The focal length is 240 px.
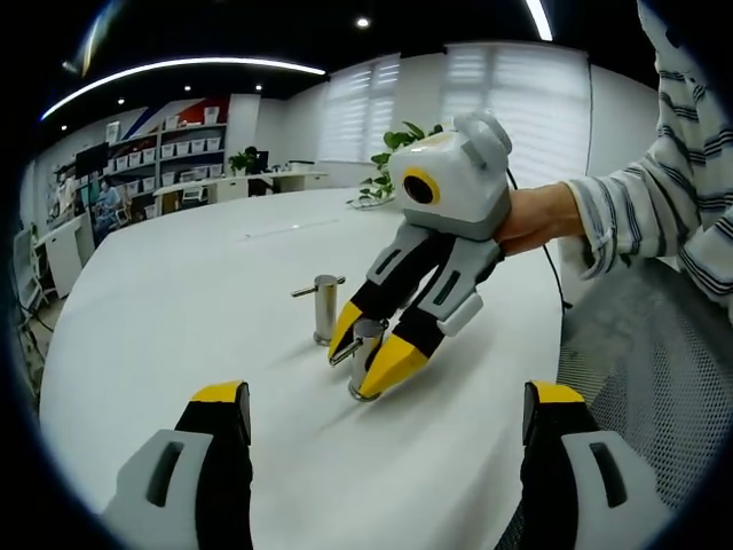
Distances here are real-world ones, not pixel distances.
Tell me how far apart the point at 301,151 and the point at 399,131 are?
7.540 feet

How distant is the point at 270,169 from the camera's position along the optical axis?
123.78 inches

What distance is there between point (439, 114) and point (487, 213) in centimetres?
290.5

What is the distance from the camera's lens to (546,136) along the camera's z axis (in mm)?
1633

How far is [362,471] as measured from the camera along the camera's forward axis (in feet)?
0.38

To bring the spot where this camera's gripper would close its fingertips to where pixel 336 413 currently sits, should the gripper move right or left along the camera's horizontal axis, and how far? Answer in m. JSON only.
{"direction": "left", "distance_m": 0.038}

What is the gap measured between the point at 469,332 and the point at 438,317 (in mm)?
137

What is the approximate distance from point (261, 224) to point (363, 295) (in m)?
0.51

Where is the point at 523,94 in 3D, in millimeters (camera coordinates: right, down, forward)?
(1420, -1871, 1592)

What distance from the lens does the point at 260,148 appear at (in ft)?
13.56

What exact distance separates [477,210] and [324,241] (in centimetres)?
38.9

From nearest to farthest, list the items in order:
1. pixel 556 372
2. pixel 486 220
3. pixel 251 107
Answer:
pixel 486 220
pixel 556 372
pixel 251 107

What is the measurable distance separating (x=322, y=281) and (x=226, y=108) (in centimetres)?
546.1

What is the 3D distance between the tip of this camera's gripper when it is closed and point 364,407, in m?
0.06

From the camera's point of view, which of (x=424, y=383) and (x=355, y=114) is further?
(x=355, y=114)

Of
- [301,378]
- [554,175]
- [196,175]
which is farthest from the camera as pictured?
[196,175]

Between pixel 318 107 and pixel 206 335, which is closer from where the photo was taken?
pixel 206 335

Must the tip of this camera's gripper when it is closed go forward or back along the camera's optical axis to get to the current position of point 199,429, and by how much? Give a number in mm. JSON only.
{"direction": "back", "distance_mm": 63}

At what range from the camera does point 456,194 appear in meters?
0.13

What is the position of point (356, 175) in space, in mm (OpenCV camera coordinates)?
(-391, -1537, 3346)

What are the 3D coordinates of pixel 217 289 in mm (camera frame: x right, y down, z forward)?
(-228, 13, 276)

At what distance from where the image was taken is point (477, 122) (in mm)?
115

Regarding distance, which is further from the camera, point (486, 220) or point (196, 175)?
point (196, 175)

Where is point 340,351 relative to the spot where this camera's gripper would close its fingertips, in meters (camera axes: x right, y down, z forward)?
(-0.034, -0.008, 0.051)

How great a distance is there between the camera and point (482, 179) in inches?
5.05

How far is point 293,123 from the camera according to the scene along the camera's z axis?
4.02 m

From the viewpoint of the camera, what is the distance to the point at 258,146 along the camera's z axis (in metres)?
4.08
